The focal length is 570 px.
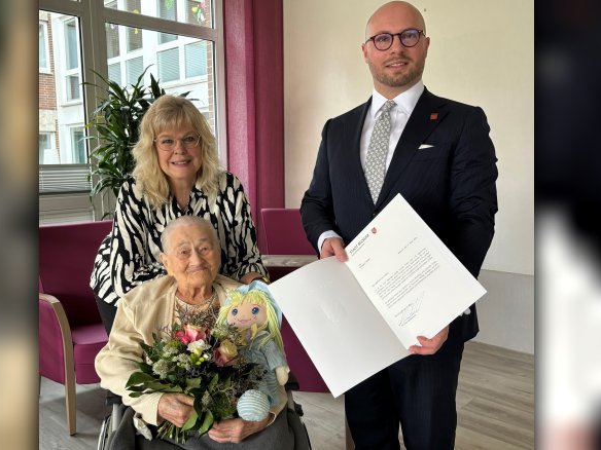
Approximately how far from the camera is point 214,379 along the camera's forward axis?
1.74 meters

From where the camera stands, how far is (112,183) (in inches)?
180

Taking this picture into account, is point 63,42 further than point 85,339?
Yes

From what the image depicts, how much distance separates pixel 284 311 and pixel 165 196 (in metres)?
0.88

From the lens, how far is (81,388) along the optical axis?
11.9 feet

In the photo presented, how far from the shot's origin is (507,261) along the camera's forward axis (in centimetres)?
428

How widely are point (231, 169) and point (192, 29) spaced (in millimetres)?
1423

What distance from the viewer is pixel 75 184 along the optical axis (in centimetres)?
497

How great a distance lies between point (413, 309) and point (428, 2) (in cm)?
372

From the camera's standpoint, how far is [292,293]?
1.62m

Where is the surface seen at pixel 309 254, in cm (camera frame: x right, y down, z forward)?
(7, 22, 432)

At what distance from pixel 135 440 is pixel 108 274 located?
0.75 m

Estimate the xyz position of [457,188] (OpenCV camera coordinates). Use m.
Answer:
(0.50, -0.12, 1.83)

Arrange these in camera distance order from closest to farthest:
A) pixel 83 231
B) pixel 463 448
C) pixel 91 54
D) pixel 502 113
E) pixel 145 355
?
pixel 145 355, pixel 463 448, pixel 83 231, pixel 502 113, pixel 91 54

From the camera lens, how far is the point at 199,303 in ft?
6.79

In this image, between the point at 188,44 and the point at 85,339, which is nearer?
the point at 85,339

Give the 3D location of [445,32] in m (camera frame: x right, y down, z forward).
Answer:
(1.13, -1.51, 4.48)

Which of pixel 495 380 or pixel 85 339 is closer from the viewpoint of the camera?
pixel 85 339

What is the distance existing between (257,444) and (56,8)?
432 cm

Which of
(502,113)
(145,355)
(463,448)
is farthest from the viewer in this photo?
(502,113)

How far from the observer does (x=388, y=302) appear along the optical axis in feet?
5.00

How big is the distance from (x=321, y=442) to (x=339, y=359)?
5.04 feet

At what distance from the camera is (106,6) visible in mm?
5004
